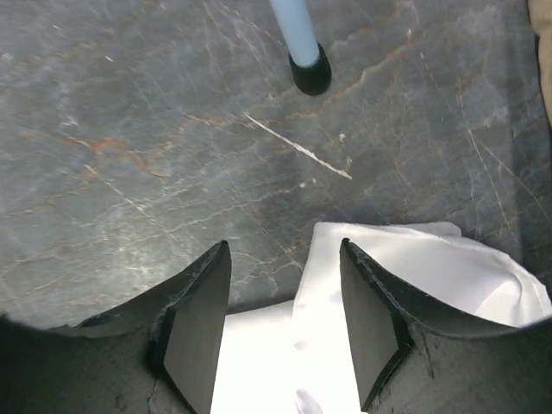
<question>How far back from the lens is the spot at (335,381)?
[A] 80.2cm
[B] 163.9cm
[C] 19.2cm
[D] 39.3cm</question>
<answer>[C] 19.2cm</answer>
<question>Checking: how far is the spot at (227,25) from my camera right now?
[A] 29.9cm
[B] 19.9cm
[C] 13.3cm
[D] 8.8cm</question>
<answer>[B] 19.9cm</answer>
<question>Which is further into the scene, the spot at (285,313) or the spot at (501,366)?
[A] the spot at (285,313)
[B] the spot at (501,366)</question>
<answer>[A] the spot at (285,313)</answer>
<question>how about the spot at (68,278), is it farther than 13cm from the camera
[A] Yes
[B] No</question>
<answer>[A] Yes</answer>
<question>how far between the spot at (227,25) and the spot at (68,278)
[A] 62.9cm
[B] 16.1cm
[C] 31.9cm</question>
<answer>[B] 16.1cm</answer>
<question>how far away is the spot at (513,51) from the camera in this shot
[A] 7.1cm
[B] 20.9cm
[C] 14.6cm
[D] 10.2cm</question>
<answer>[B] 20.9cm</answer>
